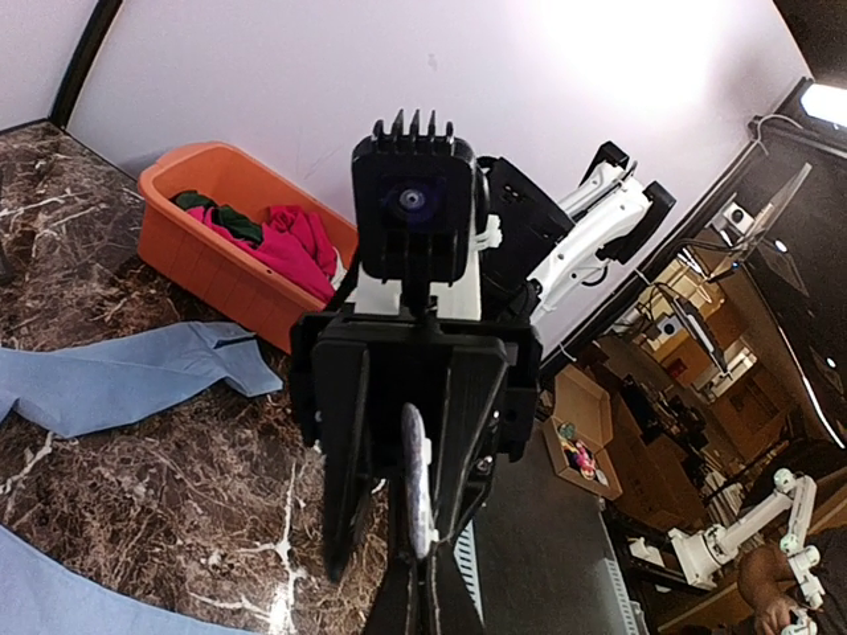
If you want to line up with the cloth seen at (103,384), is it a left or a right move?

left

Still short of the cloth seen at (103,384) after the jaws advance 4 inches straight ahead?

Yes.

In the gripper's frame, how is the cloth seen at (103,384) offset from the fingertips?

Left by 10.3 inches, down by 3.6 inches, forward by 8.0 inches.

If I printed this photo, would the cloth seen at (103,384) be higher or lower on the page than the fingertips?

Higher.

